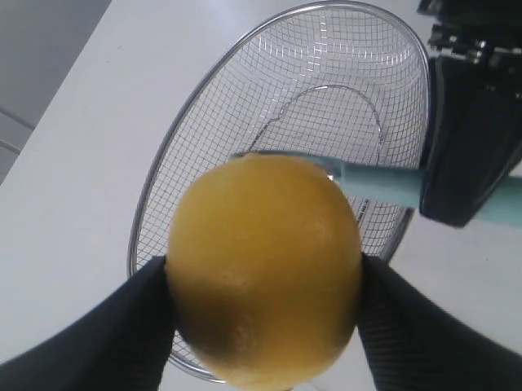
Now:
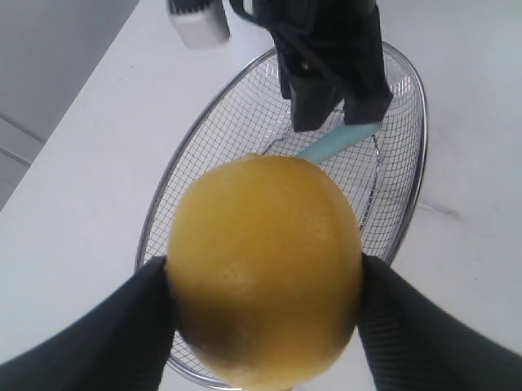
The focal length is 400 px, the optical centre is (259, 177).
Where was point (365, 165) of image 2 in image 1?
[367, 143]
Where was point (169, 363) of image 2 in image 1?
[169, 359]
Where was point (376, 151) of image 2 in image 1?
[378, 128]
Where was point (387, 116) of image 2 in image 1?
[389, 90]
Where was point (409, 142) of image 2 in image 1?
[413, 116]
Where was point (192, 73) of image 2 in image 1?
[182, 52]
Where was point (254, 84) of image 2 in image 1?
[247, 60]
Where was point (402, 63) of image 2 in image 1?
[403, 31]
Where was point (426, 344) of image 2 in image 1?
on the gripper
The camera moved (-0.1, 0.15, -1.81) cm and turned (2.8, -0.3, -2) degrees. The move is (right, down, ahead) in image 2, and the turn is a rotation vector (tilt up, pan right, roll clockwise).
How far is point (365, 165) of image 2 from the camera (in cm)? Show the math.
In image 1: (367, 143)
Lens distortion: small
Without the rotation = (367, 143) rotated by (-2.8, 0.3, 2) degrees = (370, 166)
Parallax in x = 370 - 365 = 5 px, too small to triangulate
Depth by eye ≈ 36.3 cm
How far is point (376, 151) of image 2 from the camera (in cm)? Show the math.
In image 1: (378, 128)
Lens distortion: small
Without the rotation = (378, 128) rotated by (-2.8, 0.3, 2) degrees = (381, 152)
Parallax in x = 381 - 376 = 5 px, too small to triangulate
Depth by eye ≈ 36.4 cm
